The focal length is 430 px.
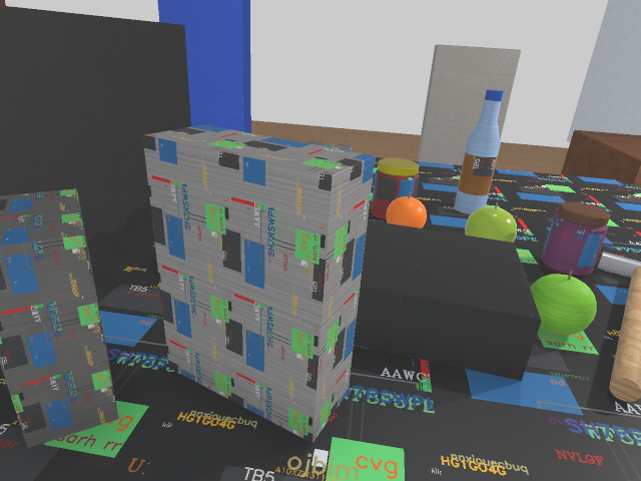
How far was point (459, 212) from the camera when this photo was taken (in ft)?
2.797

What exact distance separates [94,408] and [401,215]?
509 millimetres

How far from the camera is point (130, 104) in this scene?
97.0cm

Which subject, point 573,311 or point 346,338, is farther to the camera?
point 573,311

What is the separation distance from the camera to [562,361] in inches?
17.90

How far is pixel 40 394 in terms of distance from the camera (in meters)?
0.311

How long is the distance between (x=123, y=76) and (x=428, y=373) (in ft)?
2.900

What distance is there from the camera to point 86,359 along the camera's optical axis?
12.51 inches

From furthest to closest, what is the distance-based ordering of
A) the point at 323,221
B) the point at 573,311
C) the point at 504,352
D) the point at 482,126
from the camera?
the point at 482,126, the point at 573,311, the point at 504,352, the point at 323,221

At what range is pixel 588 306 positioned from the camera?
46.3 centimetres

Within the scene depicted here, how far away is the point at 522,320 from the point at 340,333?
0.184 m

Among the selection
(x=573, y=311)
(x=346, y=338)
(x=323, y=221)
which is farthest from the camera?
(x=573, y=311)

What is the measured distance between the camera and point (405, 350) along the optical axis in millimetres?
444

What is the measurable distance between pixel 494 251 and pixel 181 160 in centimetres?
38.5

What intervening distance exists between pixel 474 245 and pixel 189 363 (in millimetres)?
359

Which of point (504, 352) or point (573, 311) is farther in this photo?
point (573, 311)

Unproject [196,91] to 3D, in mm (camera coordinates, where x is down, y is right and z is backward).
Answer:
(-740, -615, -2130)

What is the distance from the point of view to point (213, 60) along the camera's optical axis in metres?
2.057

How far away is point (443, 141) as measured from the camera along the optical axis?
6.248ft

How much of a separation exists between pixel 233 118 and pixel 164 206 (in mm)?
1943

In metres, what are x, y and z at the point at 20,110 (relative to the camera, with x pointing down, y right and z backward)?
(-0.205, -0.474, -0.677)

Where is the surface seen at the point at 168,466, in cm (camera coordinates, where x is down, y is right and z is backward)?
(16.7, -11.2, -31.7)

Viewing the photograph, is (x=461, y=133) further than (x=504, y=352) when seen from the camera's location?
Yes
